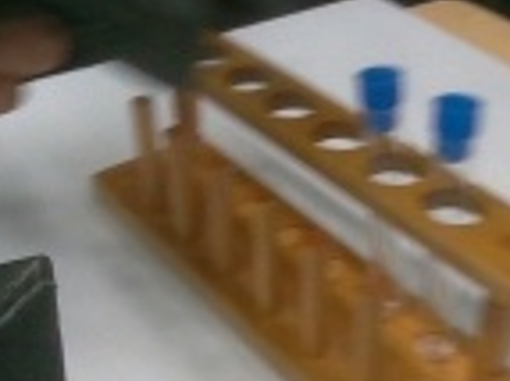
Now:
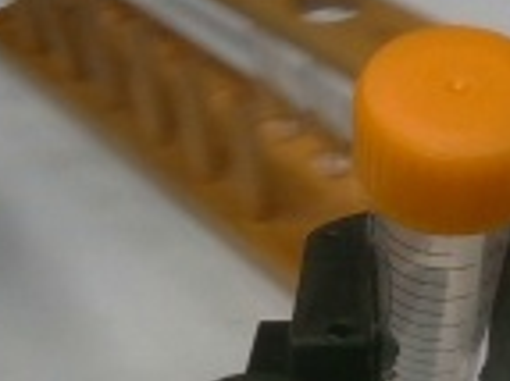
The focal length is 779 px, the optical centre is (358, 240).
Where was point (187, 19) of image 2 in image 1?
[289, 187]
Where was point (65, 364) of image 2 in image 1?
out of view
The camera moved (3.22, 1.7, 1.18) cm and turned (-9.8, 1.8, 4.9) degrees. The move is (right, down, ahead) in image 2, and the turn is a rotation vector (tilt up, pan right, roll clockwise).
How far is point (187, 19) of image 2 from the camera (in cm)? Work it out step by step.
Match in image 1: (289, 187)
Lens distortion: small
Corrected for the turn = (289, 187) rotated by (9.8, -1.8, -4.9) degrees = (252, 57)
Disparity in x = 252 − 187 = 65 px
Pixels from centre = 252 − 358 = -106 px
Depth = (focal length × move right − pixels from centre × move ahead) / disparity = (779 × 3.22 − (-106) × 1.18) / 65 = (2508.38 − (-125.08)) / 65 = 2633.46 / 65 = 40.5 cm
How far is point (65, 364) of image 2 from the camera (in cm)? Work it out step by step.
Match in image 1: out of view, so can't triangulate
Estimated depth ≈ 26.1 cm
